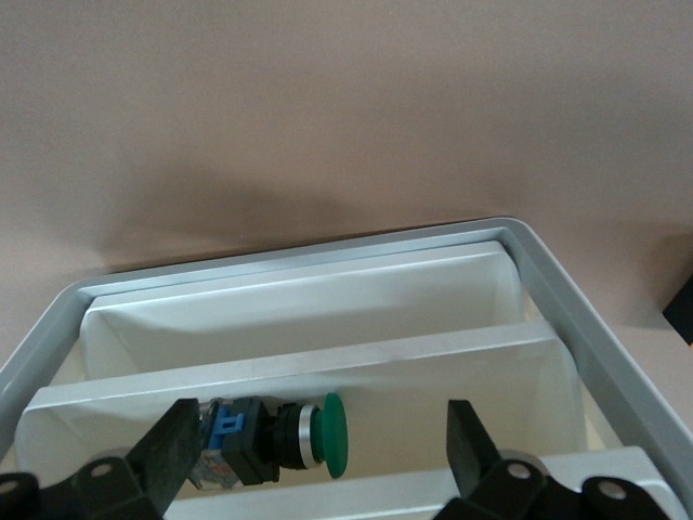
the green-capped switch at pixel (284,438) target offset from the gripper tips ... 2.0 cm to the left / 2.0 cm down / 2.6 cm forward
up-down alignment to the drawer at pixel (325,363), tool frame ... 1.4 cm up
